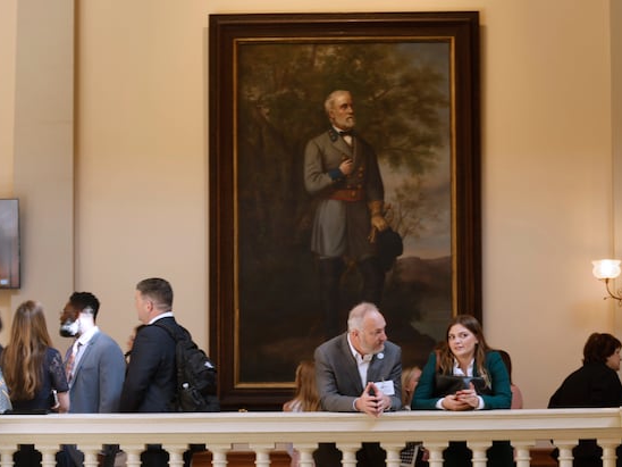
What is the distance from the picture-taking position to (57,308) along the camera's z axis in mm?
12141

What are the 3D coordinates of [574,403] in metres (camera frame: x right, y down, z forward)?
(1.85, 1.19, 9.44)

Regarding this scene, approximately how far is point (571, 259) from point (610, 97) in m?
1.56

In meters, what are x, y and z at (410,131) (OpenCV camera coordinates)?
(0.92, -0.95, 12.49)

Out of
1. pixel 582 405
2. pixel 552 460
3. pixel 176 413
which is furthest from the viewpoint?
pixel 552 460

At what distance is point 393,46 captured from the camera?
12.5 metres

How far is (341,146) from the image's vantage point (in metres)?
12.5

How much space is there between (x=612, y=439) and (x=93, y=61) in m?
7.14

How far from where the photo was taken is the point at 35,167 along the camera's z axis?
1236 centimetres

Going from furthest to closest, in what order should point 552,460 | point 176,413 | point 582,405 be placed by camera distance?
point 552,460
point 582,405
point 176,413

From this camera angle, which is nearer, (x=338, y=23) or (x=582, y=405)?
(x=582, y=405)

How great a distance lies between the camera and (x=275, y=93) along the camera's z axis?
12515 millimetres

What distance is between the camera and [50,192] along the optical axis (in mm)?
12336

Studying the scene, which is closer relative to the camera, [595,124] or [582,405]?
[582,405]

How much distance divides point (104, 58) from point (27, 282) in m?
2.20

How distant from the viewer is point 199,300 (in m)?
12.4

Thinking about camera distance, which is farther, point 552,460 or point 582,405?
point 552,460

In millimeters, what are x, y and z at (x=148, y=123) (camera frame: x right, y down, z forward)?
(-1515, -1024, 12518)

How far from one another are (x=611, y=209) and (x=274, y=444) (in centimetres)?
626

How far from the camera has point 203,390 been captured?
7.55m

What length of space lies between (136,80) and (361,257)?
2.67 m

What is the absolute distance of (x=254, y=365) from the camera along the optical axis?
40.3 ft

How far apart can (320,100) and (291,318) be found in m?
2.04
